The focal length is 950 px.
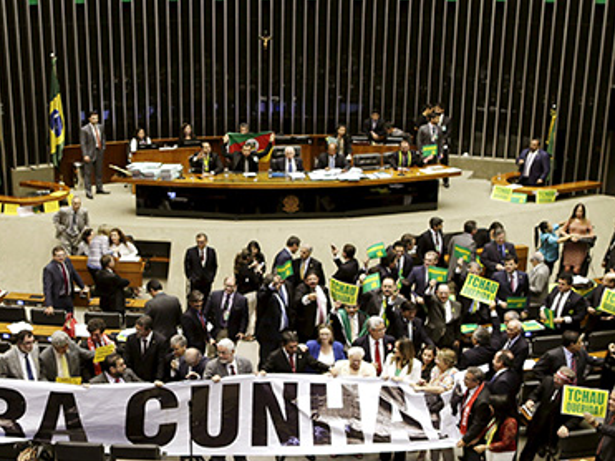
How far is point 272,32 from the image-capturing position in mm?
20755

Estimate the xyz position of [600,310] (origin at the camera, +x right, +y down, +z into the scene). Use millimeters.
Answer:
(3434, 947, 11323)

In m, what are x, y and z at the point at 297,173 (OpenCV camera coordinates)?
(-0.18, -0.99, 16.50)

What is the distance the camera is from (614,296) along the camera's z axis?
11.0m

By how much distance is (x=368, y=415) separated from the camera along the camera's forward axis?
9.36m

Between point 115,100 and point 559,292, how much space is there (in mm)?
11957

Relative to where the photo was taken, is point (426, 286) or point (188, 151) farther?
point (188, 151)

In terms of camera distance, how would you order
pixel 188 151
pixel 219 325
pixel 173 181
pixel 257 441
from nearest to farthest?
pixel 257 441, pixel 219 325, pixel 173 181, pixel 188 151

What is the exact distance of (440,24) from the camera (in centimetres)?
2046

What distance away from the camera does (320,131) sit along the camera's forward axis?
70.0ft

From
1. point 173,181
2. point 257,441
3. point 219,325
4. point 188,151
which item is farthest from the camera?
point 188,151

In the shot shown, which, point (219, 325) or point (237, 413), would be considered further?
point (219, 325)

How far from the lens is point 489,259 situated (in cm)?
1272

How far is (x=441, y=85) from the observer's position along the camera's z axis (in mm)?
20648

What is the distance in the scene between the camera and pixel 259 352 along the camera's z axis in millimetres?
12022

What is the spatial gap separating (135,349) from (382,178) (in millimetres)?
7416

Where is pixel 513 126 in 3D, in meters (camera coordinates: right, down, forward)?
(4.31, -2.17, 20.33)

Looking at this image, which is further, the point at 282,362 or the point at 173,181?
the point at 173,181

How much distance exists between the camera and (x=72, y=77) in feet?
64.9

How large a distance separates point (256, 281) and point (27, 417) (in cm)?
437

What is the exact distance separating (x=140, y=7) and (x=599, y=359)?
1295cm

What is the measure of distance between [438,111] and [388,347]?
29.9 ft

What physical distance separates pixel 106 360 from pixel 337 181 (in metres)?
7.54
